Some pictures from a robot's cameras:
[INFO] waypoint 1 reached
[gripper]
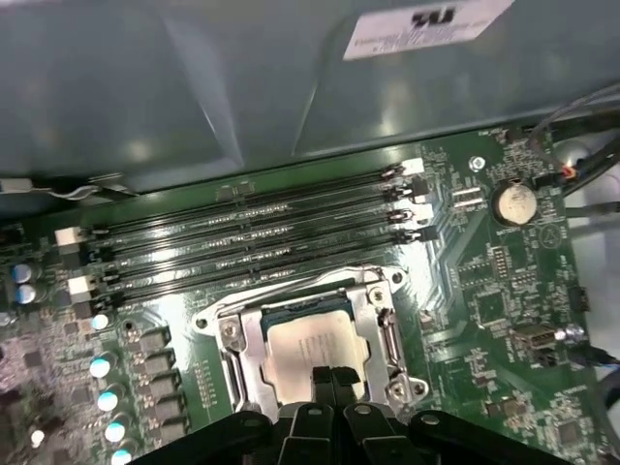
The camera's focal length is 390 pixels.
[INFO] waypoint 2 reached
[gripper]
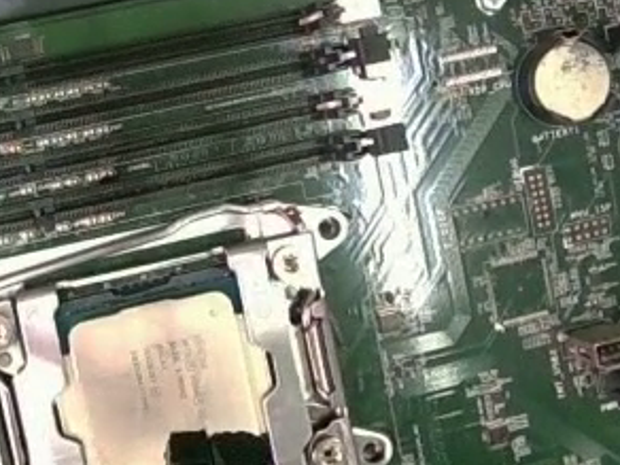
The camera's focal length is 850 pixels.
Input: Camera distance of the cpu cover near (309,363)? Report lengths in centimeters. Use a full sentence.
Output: From where the picture was taken, the cpu cover near (309,363) is about 20.5 centimeters away.
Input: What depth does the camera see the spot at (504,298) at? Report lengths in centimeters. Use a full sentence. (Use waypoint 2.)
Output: The image puts the spot at (504,298) at a depth of 22.4 centimeters.
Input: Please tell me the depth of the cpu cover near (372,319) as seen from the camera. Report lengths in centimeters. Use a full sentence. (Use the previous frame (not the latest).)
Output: The z-distance from the camera to the cpu cover near (372,319) is 17.8 centimeters.
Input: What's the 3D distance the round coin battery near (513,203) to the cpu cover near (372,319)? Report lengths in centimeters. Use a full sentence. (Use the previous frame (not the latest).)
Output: The vector from the round coin battery near (513,203) to the cpu cover near (372,319) has a length of 9.0 centimeters.
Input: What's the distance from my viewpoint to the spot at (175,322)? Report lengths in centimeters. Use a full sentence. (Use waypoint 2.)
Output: Measured from the camera, the spot at (175,322) is 19.2 centimeters away.
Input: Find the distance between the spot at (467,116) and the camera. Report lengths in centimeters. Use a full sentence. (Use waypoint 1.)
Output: Looking through the camera, the spot at (467,116) is about 16.4 centimeters away.
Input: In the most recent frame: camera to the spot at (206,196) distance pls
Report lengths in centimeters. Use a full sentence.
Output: The estimated depth of the spot at (206,196) from the camera is 19.8 centimeters.
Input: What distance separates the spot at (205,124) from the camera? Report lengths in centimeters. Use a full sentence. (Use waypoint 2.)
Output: Relative to the camera, the spot at (205,124) sits at a depth of 19.6 centimeters.
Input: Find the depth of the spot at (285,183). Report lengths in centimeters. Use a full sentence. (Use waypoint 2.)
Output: Measured from the camera, the spot at (285,183) is 20.4 centimeters away.
